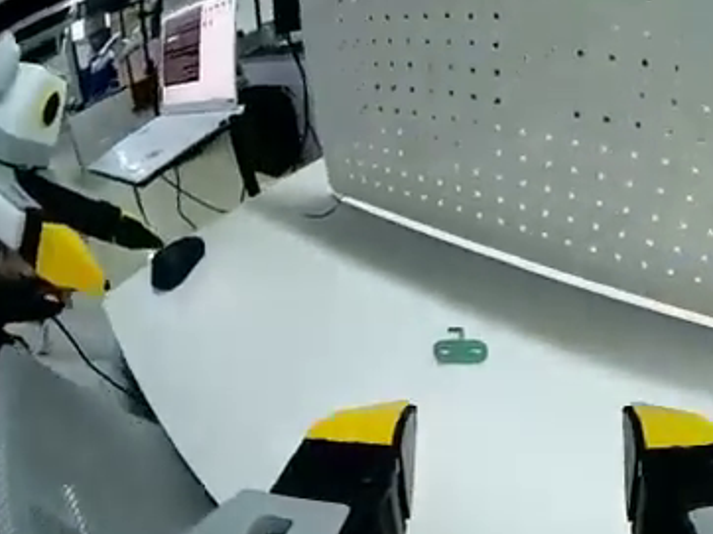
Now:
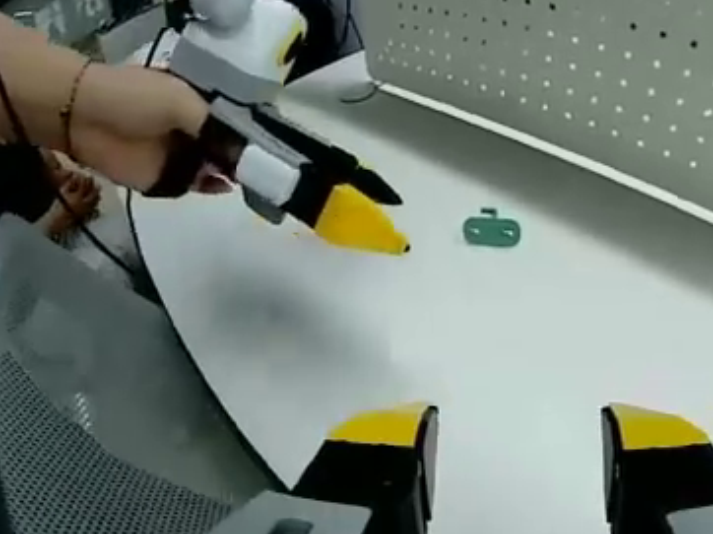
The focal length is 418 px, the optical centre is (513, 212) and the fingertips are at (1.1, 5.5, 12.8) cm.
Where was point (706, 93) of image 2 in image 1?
[651, 200]
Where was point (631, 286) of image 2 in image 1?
[592, 388]
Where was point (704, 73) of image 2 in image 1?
[648, 182]
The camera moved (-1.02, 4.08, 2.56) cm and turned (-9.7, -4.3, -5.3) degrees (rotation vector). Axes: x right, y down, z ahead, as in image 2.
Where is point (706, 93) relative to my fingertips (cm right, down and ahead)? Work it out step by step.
Match in image 1: (651, 200)
Lens distortion: too large to triangulate
Depth ≈ 29.8 cm
Right of the camera ≈ 15.3 cm
Down from the camera ≈ -9.5 cm
From the fingertips = (right, down, depth) - fingertips = (15.3, -9.5, 29.8) - (1.1, 5.5, 12.8) = (14.2, -15.0, 17.0) cm
Would the fingertips close on that exact spot? no
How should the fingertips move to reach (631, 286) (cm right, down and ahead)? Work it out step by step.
Match in image 1: (592, 388)
Lens distortion: too large to triangulate
Depth ≈ 30.1 cm
Right of the camera ≈ 8.8 cm
Down from the camera ≈ 5.5 cm
From the fingertips = (right, down, depth) - fingertips = (8.8, 5.5, 30.1) - (1.1, 5.5, 12.8) = (7.7, 0.0, 17.3) cm
Would the fingertips close on that exact spot? no
